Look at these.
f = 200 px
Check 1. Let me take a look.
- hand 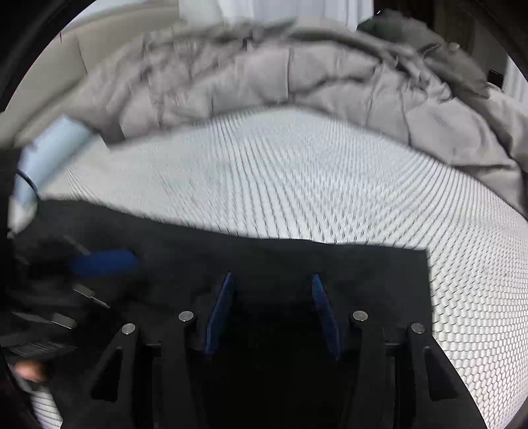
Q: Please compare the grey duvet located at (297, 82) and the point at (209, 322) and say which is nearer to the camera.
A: the point at (209, 322)
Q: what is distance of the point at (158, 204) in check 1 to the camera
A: 20.3 centimetres
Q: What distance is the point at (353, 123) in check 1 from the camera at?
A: 29.2 centimetres
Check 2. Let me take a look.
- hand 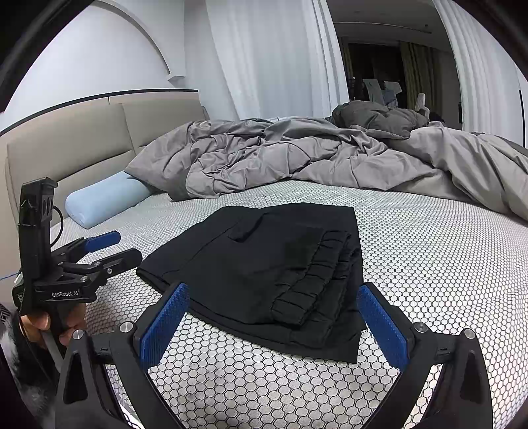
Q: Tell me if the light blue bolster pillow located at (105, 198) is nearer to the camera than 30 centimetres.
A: no
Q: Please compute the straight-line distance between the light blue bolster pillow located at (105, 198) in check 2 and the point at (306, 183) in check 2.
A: 83.7 centimetres
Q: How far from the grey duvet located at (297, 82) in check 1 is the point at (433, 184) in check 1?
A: 29.3 centimetres
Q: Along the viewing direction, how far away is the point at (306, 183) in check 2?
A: 64.3 centimetres
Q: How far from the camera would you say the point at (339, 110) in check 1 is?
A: 29.8 centimetres
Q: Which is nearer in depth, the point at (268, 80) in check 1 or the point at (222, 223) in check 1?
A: the point at (222, 223) in check 1
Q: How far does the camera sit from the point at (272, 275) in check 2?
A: 23.2 centimetres
